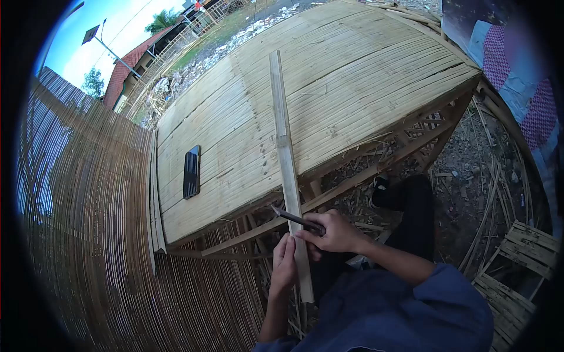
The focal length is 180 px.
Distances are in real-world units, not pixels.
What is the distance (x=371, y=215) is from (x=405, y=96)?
0.88 metres

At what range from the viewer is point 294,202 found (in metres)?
0.34

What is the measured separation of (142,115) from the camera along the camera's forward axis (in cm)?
454.7

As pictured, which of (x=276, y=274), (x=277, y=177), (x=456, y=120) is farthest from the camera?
(x=456, y=120)

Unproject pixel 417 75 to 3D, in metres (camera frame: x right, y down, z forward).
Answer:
(0.283, -0.228, 0.295)

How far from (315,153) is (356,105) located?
13.8 cm

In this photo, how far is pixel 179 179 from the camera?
0.53 metres

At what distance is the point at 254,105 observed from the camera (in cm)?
48.1

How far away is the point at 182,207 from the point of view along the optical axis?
0.49 m

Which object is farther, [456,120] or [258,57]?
[258,57]

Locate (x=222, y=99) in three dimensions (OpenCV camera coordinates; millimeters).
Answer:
(-257, -270, 571)

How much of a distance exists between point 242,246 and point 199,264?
0.39 m

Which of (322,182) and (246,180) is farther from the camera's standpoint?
(322,182)

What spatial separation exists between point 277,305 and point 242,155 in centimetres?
35.6

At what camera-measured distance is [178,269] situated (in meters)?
0.61

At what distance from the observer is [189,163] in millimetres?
509

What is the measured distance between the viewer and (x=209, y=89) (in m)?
0.65

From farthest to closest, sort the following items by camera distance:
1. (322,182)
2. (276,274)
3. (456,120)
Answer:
(322,182) > (456,120) > (276,274)

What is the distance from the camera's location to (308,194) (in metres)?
0.57

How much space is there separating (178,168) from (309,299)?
1.906 feet

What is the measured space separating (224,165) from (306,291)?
14.55 inches

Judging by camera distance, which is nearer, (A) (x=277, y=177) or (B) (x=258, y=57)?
(A) (x=277, y=177)

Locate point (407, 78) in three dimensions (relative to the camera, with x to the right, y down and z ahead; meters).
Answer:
(0.255, -0.217, 0.304)
